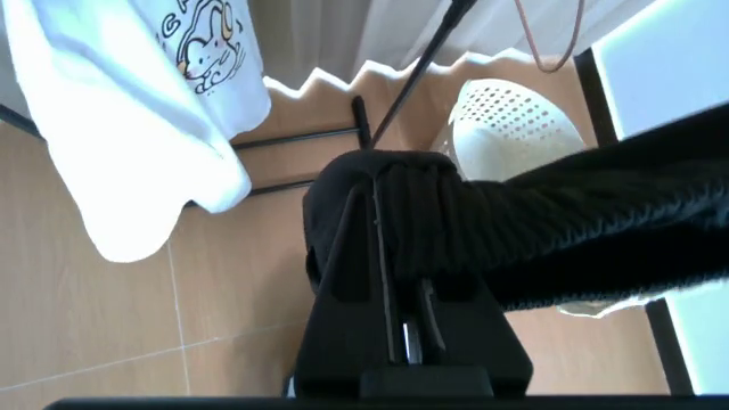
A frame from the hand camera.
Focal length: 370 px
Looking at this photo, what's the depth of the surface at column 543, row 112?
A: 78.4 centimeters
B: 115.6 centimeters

B

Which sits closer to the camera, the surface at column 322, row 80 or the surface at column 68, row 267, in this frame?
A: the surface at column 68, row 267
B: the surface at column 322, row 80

A

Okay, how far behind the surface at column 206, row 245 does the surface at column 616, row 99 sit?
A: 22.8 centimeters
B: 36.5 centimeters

A

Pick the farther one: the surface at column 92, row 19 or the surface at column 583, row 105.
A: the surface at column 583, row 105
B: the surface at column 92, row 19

A

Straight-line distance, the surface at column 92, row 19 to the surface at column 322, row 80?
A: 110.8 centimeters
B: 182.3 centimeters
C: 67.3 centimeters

A

